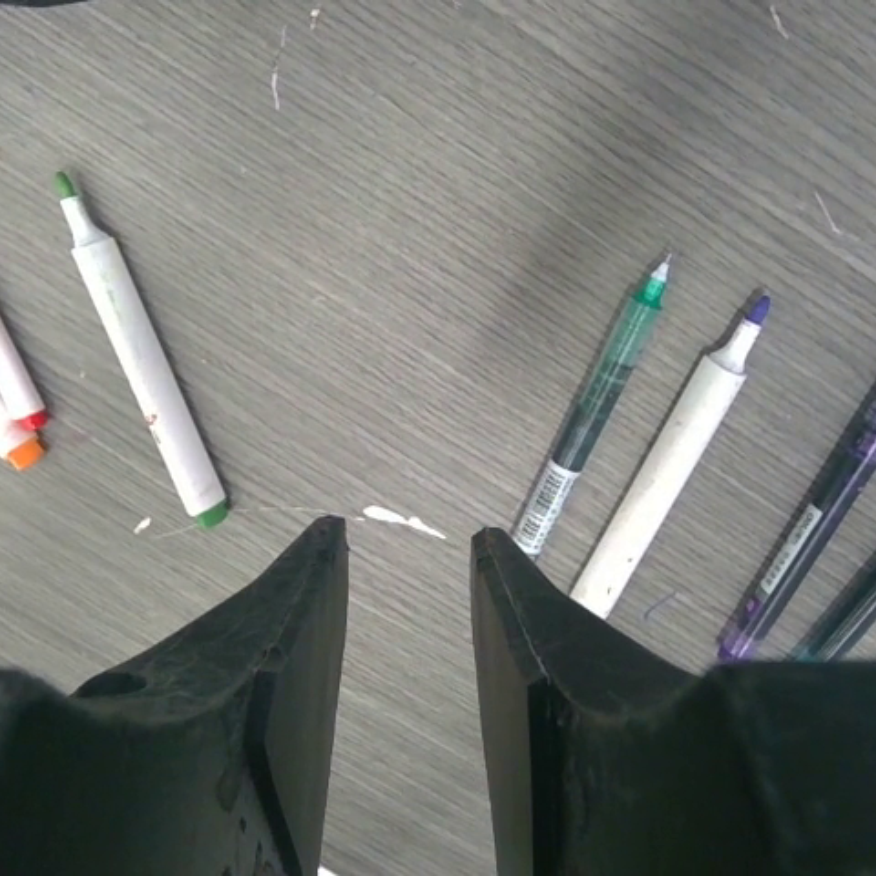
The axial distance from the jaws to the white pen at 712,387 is 6.5 cm.
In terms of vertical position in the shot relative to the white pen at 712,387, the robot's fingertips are further down.
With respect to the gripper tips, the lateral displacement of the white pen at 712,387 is 8.1 cm to the right.
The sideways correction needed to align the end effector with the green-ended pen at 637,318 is 6.1 cm to the right.
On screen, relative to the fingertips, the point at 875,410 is higher.
